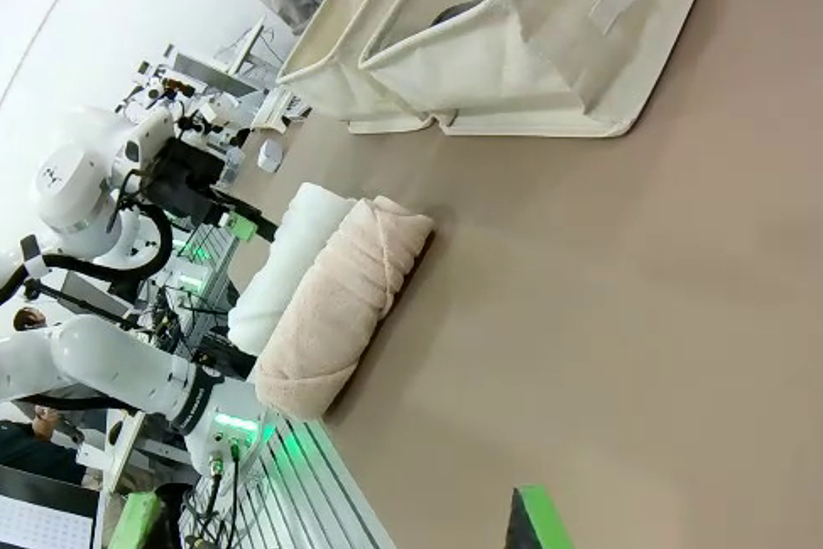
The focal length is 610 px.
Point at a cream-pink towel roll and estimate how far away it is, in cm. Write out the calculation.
Pixel: (345, 293)
Opposite edges: (280, 411), (396, 203)
Apparent span = √((396 - 280)² + (411 - 203)²) = 238 px
True span ≈ 21.7 cm
Depth = focal length × true span / apparent span = 610 × 21.7 / 238 = 55.6 cm
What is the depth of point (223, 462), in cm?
104.6
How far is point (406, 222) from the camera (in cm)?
52.8
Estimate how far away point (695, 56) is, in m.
0.34
